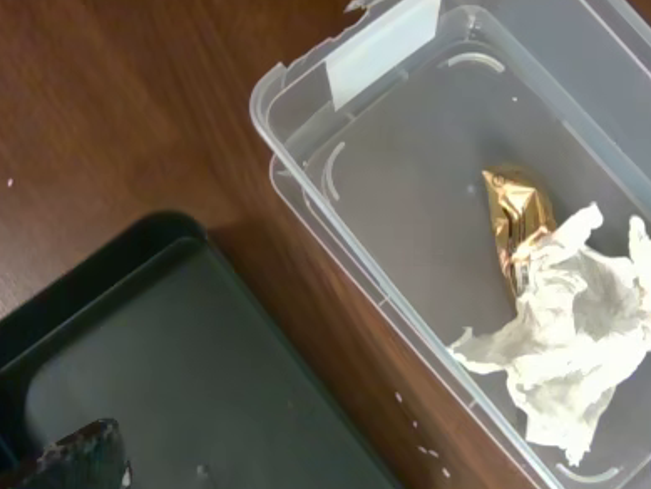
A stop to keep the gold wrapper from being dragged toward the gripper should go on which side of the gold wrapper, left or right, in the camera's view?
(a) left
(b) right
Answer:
(a)
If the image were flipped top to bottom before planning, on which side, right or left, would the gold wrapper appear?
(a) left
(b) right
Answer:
(b)
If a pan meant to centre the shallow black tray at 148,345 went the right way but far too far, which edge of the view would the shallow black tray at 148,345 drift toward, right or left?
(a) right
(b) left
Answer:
(a)
